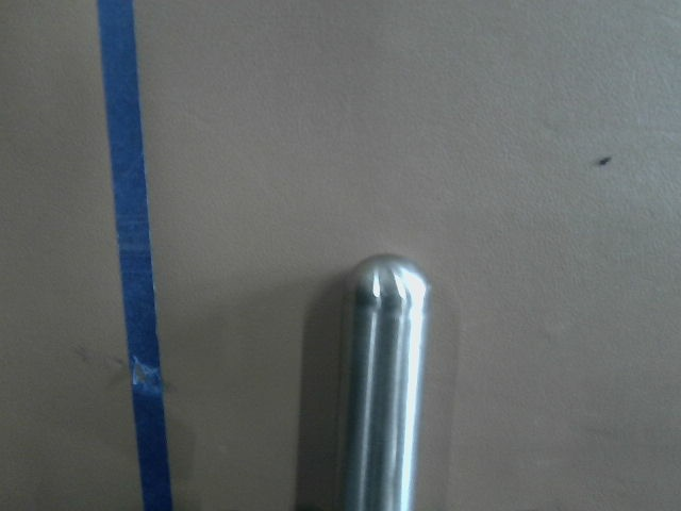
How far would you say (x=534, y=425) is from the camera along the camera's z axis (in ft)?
0.523

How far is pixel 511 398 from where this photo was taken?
0.517 feet

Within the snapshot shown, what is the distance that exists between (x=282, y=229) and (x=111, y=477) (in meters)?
0.102

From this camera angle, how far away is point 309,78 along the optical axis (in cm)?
13.8

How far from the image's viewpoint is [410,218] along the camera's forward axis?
14.6 centimetres

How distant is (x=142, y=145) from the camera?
5.58 inches

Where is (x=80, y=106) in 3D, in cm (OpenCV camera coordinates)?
(-7.4, -4.3, 14.0)

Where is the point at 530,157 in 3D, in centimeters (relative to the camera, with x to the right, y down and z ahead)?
(5.4, -2.9, 14.2)

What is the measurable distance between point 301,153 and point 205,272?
46 millimetres

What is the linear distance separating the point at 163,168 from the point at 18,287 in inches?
2.33

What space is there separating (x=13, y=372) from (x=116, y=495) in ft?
0.174

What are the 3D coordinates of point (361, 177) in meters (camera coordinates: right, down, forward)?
(0.006, -0.023, 0.143)

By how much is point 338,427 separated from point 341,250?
0.182 ft

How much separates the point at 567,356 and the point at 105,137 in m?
0.153

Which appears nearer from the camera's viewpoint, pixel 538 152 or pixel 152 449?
pixel 538 152

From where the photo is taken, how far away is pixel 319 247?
0.148 metres

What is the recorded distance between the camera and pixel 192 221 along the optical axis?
0.146 meters

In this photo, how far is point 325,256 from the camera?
148 mm

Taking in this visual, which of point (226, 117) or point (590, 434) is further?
point (590, 434)

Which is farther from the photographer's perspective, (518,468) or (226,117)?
(518,468)

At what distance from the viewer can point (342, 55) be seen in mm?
136
